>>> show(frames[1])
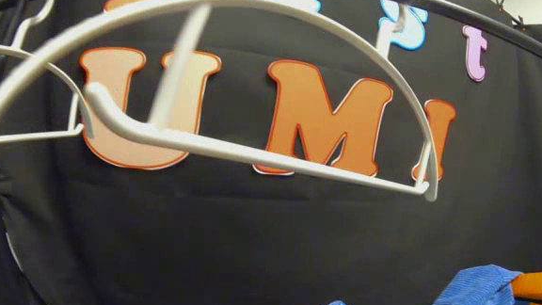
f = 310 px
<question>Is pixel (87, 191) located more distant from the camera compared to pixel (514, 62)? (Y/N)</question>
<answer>N.</answer>
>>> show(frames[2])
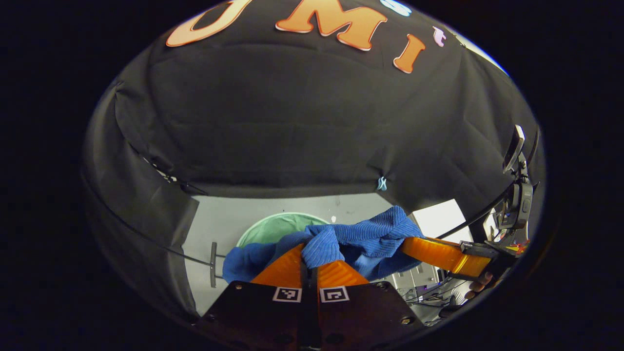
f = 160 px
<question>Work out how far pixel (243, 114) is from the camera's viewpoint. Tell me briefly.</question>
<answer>It's 524mm away.</answer>
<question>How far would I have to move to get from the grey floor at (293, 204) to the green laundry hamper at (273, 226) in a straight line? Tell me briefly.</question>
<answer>Best guess: 627mm.</answer>
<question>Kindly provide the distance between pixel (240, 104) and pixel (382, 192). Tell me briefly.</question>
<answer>That's roughly 1421mm.</answer>
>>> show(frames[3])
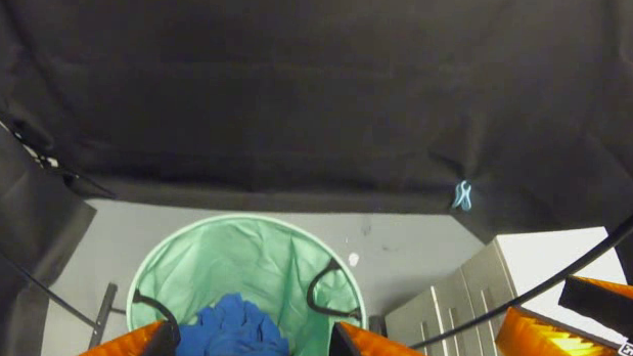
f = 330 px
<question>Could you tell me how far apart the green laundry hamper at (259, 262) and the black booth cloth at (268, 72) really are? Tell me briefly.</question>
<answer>Just about 508mm.</answer>
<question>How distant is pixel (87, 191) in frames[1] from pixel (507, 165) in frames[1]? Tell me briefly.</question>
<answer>Around 1335mm.</answer>
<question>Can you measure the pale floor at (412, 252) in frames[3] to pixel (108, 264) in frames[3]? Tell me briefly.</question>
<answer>It comes to 1137mm.</answer>
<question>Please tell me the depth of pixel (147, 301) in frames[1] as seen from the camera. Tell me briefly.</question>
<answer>Its depth is about 736mm.</answer>
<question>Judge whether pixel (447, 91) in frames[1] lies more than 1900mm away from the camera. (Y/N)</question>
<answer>N.</answer>
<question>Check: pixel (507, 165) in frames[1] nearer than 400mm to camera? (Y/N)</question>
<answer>N.</answer>
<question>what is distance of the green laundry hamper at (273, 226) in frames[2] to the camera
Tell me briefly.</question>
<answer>The depth is 480mm.</answer>
